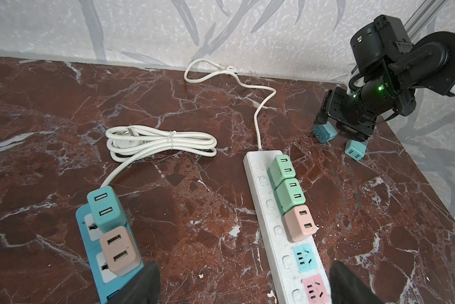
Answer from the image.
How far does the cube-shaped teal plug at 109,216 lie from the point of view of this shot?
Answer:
229 millimeters
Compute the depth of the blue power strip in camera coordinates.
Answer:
232 millimeters
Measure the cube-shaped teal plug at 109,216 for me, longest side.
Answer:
47 millimeters
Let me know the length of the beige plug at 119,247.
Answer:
47 millimeters
